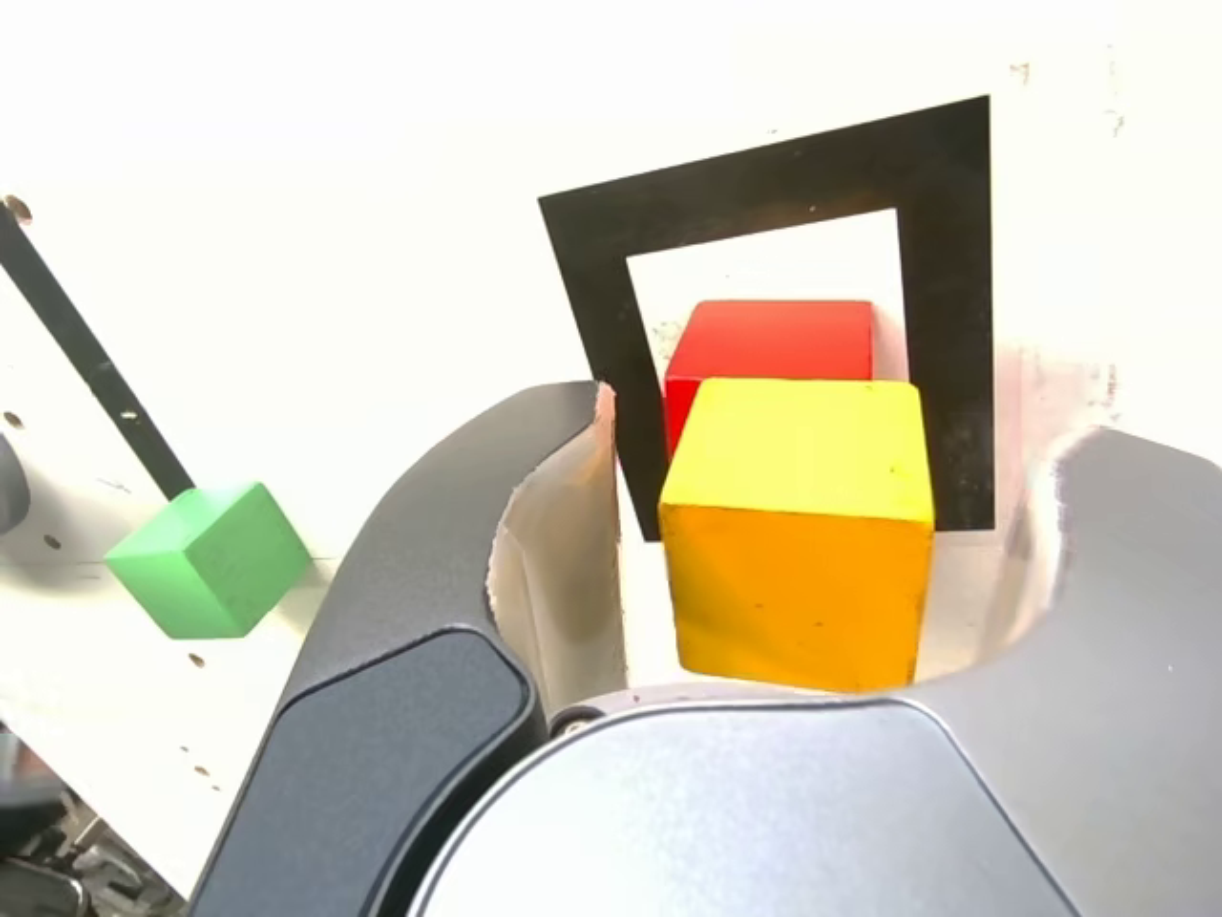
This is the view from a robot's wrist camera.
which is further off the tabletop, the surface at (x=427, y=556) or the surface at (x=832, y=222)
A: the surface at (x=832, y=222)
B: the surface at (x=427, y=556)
B
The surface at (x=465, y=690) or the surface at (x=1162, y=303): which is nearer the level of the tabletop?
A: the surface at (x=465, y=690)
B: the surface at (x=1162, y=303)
B
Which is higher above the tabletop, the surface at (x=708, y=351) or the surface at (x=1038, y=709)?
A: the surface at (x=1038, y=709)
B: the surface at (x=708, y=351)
A
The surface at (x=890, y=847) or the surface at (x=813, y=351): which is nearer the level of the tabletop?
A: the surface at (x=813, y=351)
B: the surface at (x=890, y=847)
A
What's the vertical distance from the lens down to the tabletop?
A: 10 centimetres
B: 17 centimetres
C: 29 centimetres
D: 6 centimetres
B
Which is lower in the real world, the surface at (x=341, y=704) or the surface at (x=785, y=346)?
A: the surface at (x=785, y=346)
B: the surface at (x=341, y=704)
A
